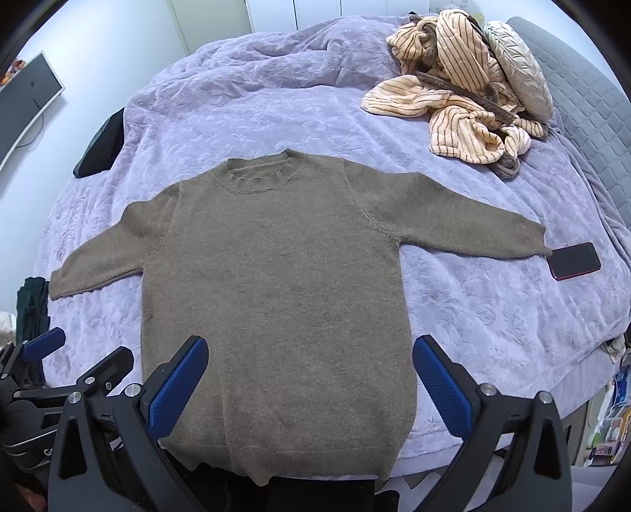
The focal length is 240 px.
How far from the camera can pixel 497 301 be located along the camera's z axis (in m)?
0.305

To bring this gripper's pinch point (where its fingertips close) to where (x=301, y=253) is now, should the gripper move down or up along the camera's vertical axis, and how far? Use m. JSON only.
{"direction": "up", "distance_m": 0.059}

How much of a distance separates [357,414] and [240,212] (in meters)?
0.353

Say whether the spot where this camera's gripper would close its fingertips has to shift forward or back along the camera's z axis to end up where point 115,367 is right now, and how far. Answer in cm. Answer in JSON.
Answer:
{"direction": "back", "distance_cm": 2.5}

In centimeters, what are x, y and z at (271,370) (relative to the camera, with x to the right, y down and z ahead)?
(-4.7, 12.6, 28.2)

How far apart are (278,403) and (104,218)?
54.9 centimetres

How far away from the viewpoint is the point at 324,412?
254 mm

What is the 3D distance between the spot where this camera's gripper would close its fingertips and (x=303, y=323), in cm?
18.6

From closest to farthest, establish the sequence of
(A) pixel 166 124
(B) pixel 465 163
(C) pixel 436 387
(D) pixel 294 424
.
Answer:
(C) pixel 436 387 → (D) pixel 294 424 → (B) pixel 465 163 → (A) pixel 166 124

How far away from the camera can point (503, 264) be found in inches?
13.08

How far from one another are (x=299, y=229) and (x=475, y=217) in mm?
323

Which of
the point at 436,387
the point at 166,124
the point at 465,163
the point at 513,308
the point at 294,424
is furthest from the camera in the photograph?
the point at 166,124

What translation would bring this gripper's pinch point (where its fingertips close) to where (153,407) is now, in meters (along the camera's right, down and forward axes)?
(-0.054, 0.010, -0.070)

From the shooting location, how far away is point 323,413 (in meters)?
0.254

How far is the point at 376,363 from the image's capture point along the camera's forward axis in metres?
0.277

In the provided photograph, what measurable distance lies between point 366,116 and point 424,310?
474mm

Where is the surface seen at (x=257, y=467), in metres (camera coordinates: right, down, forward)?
(-0.067, 0.255, 0.228)

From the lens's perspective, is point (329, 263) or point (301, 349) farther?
point (329, 263)

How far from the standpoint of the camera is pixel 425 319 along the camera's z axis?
1.004ft

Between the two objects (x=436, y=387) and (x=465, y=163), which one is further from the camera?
(x=465, y=163)

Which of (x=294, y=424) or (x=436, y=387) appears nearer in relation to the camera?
(x=436, y=387)

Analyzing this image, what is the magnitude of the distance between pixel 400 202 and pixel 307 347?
27.2 cm

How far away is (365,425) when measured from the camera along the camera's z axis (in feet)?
0.810

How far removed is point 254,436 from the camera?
0.239m

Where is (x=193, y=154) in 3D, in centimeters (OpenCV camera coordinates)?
(-26.2, -25.8, 45.9)

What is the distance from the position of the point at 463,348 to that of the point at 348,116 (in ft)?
1.772

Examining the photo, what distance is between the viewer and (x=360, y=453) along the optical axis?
0.237 m
